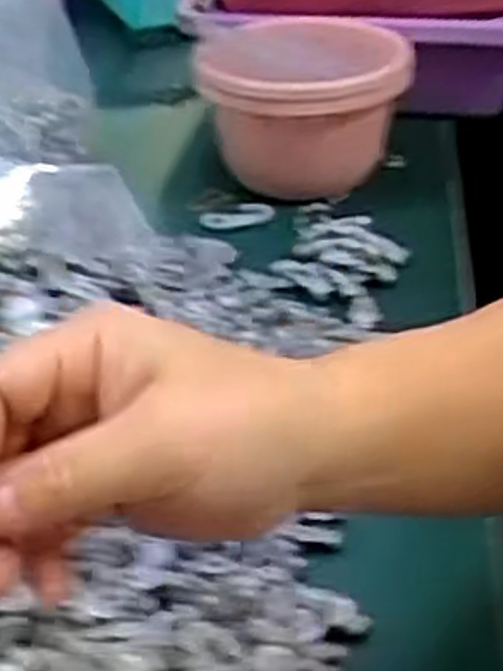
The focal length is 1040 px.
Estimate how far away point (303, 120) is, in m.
0.636
